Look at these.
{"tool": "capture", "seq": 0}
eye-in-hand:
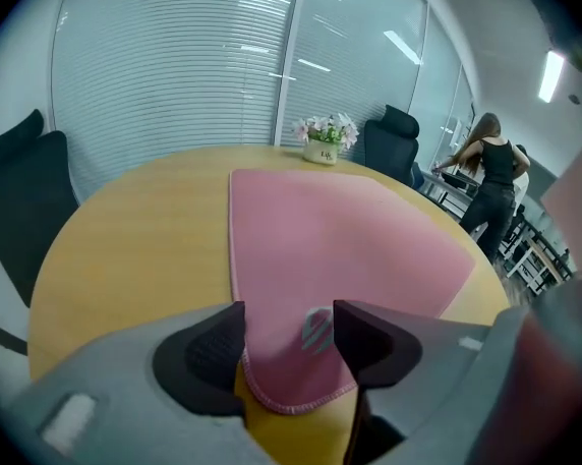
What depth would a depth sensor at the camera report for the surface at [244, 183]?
297 mm
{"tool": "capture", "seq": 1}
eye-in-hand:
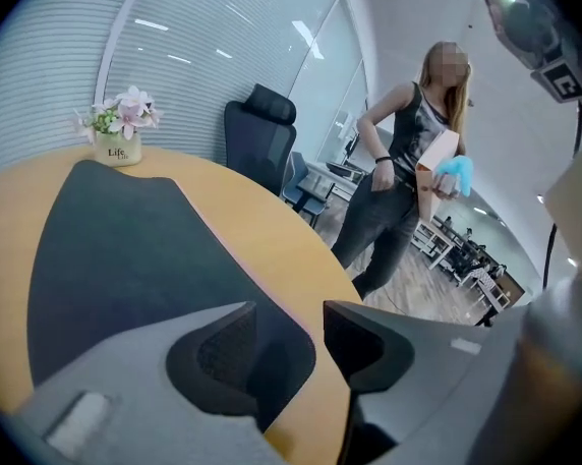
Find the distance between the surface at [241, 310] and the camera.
78 mm
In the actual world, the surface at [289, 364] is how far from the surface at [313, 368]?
25 mm
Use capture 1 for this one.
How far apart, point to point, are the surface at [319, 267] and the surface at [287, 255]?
58 mm
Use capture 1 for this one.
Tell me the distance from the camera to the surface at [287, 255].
241 mm
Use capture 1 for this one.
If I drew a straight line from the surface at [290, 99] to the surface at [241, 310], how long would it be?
1451 mm
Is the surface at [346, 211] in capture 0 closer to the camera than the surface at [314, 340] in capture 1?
no
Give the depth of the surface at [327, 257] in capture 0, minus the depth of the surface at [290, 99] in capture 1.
-832 mm
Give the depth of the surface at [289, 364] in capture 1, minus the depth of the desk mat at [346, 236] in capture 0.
-95 mm
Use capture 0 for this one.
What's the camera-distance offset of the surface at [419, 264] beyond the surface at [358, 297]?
48 mm
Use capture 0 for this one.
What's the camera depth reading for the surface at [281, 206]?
247 mm
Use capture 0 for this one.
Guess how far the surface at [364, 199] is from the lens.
326 mm
